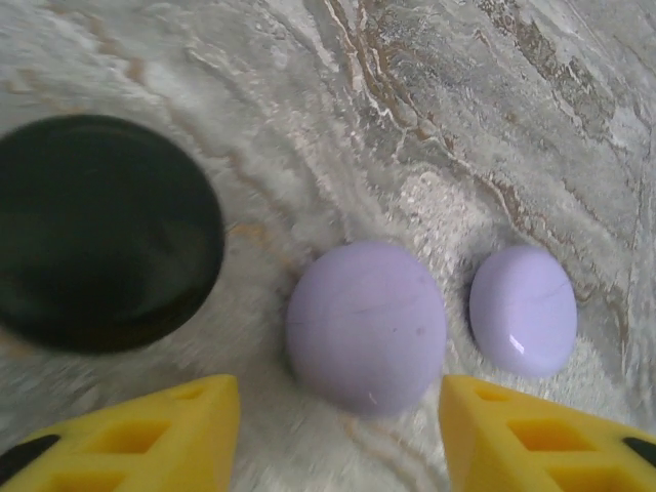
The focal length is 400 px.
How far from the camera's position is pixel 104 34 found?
10.1cm

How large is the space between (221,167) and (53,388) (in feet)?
0.217

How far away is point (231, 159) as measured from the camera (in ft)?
0.376

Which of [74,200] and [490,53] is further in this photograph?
[490,53]

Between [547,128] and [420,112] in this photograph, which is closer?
[420,112]

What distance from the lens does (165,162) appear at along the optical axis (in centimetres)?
8.5

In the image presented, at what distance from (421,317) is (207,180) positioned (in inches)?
2.77

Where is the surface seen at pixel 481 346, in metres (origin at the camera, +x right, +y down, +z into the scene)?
(0.058, 0.038, 0.151)

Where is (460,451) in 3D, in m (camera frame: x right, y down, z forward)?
(0.026, 0.040, 0.077)

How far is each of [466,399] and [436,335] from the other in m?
0.043

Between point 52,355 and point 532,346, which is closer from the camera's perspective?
point 52,355

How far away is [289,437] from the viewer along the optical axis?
4.41 inches

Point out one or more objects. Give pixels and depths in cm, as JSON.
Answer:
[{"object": "lilac disc", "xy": [366, 325], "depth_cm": 10.9}, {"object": "counter", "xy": [492, 123], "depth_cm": 18.2}]

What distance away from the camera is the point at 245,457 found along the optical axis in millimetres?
105

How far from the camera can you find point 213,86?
115mm

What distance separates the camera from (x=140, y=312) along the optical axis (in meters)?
0.080

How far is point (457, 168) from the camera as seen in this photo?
165mm

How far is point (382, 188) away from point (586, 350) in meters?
0.142
